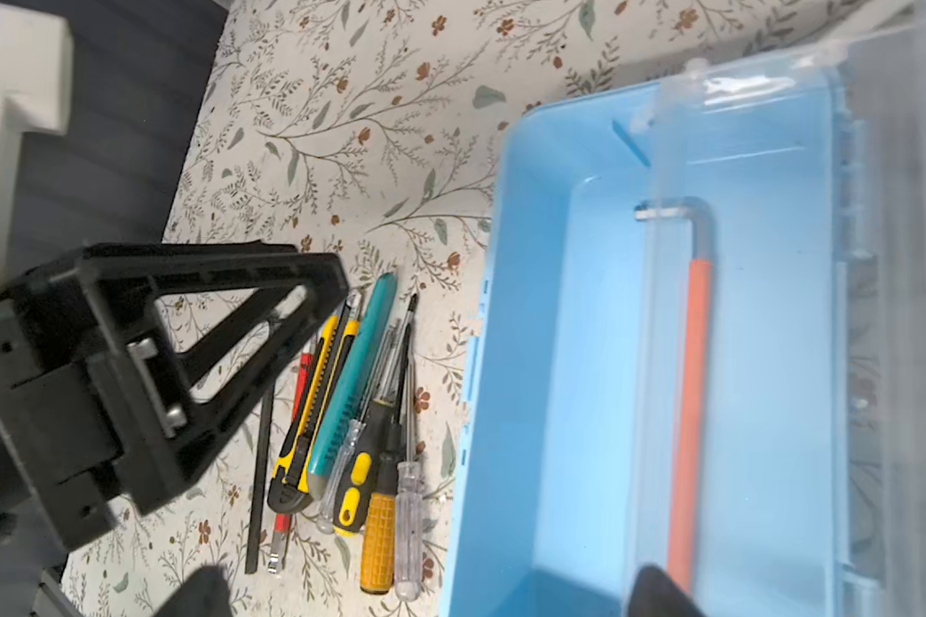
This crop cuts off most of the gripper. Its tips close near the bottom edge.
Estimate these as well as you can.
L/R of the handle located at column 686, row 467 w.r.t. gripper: right
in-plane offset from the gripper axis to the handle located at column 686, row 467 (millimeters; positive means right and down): [125, 123]
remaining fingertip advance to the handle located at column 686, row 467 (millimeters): 149
